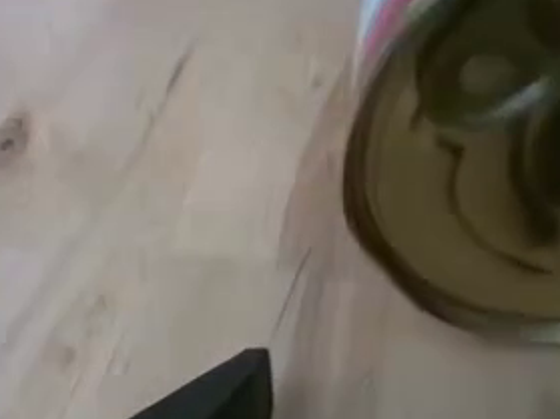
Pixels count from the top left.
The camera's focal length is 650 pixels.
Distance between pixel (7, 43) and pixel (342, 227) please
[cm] 9.5
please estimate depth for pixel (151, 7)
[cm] 17.7
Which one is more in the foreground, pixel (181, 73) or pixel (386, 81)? pixel (386, 81)
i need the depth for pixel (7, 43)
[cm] 16.7
